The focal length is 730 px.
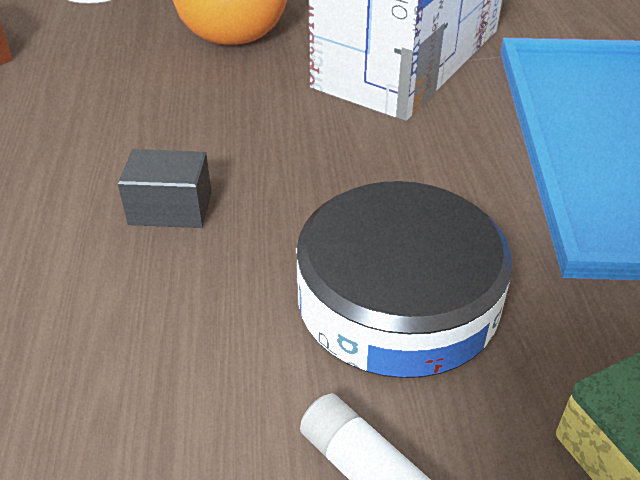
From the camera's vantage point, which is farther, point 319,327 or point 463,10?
point 463,10

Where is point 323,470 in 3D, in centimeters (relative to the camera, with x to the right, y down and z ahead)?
(0.1, 8.0, 25.3)

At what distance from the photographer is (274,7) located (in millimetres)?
445

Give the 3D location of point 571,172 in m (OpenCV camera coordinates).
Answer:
(0.128, -0.034, 0.370)

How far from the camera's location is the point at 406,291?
267mm

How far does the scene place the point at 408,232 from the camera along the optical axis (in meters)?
0.290

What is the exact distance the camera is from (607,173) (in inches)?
14.55

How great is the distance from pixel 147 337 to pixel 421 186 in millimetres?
131

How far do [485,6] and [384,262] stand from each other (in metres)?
0.240

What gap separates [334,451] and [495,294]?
3.26 inches

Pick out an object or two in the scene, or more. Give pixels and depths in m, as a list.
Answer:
- can (402,278): 0.272 m

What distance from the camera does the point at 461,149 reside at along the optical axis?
390mm

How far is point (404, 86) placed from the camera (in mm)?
395

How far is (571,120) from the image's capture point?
0.404 metres

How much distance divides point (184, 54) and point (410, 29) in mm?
162

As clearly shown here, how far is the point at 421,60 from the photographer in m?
0.393

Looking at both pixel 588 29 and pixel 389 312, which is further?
pixel 588 29

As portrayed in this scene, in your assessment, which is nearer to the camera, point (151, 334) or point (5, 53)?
point (151, 334)
